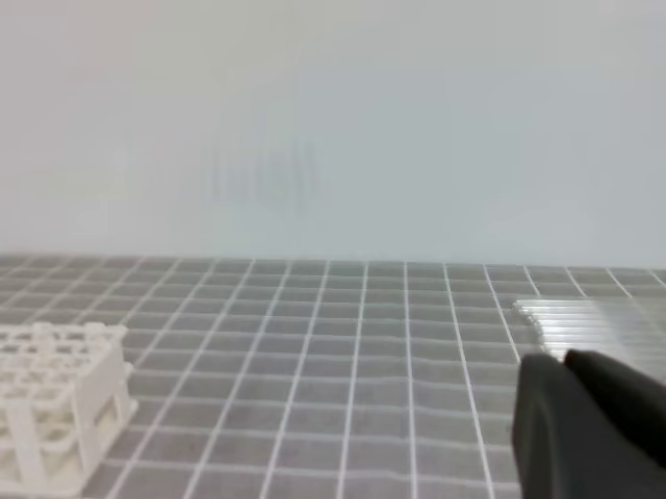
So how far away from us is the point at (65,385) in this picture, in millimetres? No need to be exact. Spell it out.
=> Three hundred eighty-three millimetres
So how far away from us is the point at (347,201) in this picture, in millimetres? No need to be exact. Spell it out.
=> Seven hundred thirty-seven millimetres
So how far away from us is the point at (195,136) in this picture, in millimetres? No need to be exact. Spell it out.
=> Seven hundred twenty-eight millimetres
